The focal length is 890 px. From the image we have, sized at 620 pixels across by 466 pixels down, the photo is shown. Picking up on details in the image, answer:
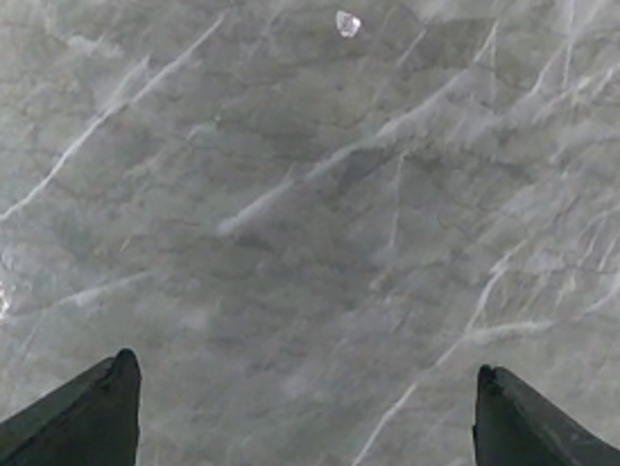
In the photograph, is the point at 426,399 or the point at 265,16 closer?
the point at 265,16

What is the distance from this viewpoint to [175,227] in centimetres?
24.6

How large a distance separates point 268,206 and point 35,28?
7.6cm

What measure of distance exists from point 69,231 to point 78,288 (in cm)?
1.6

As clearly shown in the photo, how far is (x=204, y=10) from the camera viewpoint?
234mm

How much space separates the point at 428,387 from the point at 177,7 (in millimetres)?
135

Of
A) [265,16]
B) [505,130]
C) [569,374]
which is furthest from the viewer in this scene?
[569,374]

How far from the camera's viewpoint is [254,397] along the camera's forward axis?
263mm

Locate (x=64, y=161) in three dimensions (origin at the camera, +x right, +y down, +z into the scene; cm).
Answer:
(-6.4, -1.8, 23.6)

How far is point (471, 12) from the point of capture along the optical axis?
0.815ft

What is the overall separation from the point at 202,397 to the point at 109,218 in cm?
5.9

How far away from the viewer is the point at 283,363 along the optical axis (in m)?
0.262

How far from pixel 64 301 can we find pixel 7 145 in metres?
0.045

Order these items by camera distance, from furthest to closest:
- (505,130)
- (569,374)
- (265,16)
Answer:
(569,374)
(505,130)
(265,16)

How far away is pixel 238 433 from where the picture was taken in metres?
0.265

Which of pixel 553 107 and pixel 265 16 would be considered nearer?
pixel 265 16

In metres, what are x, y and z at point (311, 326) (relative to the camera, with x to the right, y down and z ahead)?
(0.000, 0.028, 0.261)

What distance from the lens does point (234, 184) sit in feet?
0.808

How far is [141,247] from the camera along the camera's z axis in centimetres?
24.5

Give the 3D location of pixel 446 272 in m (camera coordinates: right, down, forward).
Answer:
(0.041, 0.012, 0.266)

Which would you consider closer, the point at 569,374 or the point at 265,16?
the point at 265,16

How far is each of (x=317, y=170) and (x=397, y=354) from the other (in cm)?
6.3

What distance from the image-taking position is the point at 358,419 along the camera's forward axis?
0.272m
